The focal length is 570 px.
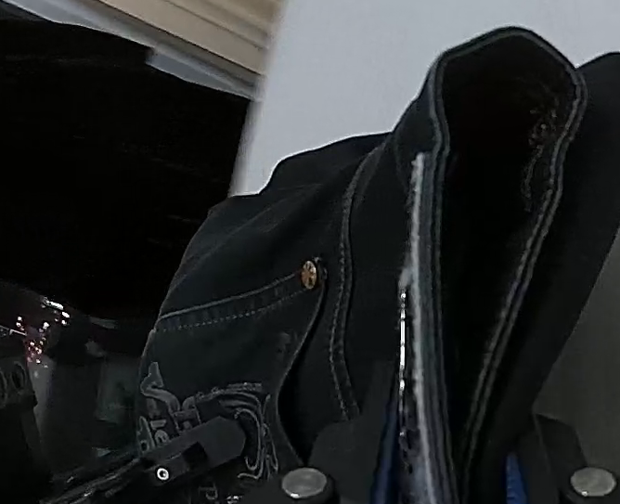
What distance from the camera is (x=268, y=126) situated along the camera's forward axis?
0.568 metres

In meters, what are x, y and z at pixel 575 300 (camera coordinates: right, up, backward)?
(0.048, -0.009, -0.098)

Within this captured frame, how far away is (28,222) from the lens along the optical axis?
1.009m

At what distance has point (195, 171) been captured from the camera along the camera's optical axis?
44.63 inches

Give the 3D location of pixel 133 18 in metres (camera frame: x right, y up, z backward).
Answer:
(-0.540, 0.653, -1.527)

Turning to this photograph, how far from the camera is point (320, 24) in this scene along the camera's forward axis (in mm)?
545

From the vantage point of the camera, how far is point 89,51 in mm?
1068

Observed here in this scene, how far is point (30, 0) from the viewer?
137.9cm

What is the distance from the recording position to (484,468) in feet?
0.297

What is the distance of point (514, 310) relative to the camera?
0.097 m

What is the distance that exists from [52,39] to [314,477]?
46.32 inches

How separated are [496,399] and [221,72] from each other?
1.713 m

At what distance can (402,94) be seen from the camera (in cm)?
36.5

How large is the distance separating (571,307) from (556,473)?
0.107 feet

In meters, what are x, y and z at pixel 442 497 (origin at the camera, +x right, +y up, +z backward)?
(0.019, -0.039, -0.085)
